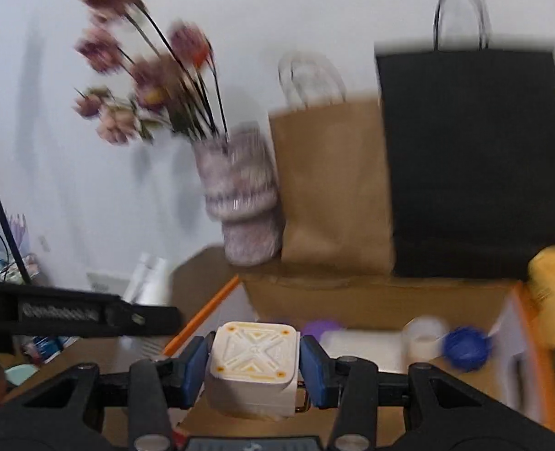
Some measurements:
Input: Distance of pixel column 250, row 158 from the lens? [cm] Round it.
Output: I'd estimate 57cm.
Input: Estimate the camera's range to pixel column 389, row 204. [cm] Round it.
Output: 48cm from the camera.
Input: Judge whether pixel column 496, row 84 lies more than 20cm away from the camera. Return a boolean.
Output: True
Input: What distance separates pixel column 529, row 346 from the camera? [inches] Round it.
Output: Looks like 8in.
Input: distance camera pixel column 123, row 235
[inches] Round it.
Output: It's about 39in away.
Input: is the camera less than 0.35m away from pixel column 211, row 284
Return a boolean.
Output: False
